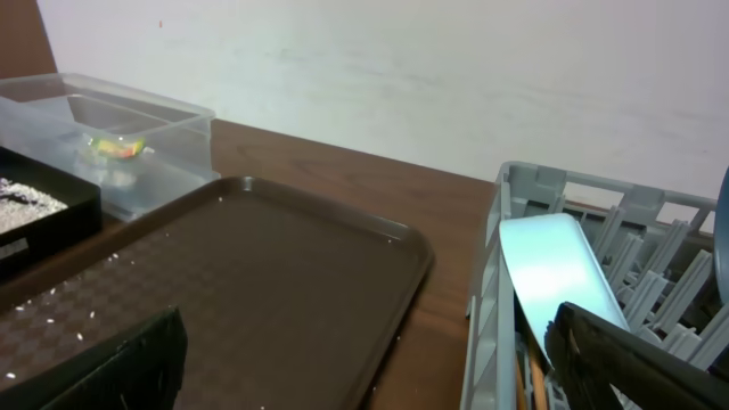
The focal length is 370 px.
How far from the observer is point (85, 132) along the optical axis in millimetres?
380

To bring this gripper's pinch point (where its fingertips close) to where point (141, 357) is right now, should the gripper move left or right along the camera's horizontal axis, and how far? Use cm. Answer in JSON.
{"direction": "left", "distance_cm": 4.6}

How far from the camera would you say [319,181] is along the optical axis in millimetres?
549

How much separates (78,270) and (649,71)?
26.84 inches

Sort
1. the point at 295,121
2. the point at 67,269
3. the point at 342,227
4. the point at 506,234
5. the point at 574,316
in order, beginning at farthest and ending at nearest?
the point at 295,121
the point at 342,227
the point at 67,269
the point at 506,234
the point at 574,316

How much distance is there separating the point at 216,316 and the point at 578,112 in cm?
52.0

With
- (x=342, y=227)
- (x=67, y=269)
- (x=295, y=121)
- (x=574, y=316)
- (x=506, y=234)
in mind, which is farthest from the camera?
(x=295, y=121)

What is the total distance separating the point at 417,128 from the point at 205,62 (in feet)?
1.403

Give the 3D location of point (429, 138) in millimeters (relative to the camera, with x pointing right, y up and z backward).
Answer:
(113, 106, -606)

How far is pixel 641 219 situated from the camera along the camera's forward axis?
0.390m

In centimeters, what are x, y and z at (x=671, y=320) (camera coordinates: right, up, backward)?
(27.4, -10.4, -32.4)

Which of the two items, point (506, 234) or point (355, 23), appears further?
point (355, 23)

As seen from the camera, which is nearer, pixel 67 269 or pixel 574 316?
pixel 574 316

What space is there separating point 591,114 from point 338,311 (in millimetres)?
442

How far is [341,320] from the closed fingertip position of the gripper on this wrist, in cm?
23.4

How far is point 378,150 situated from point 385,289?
0.339 m

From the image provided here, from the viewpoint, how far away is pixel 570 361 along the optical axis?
0.087 meters

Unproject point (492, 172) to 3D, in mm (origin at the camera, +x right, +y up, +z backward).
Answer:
(211, 49, -591)

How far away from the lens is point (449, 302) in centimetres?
35.2

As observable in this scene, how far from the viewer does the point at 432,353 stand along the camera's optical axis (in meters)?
0.299

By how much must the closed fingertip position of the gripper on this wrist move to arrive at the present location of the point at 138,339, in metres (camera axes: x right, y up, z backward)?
(-0.047, 0.006, 0.018)

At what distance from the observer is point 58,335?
279 mm

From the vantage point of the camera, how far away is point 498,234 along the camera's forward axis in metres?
0.296

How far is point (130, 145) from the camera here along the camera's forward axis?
368mm

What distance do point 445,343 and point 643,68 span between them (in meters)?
0.438

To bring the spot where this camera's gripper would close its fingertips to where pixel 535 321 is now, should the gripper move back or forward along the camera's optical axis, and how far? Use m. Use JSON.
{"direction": "forward", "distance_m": 0.136}

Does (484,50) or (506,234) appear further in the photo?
(484,50)
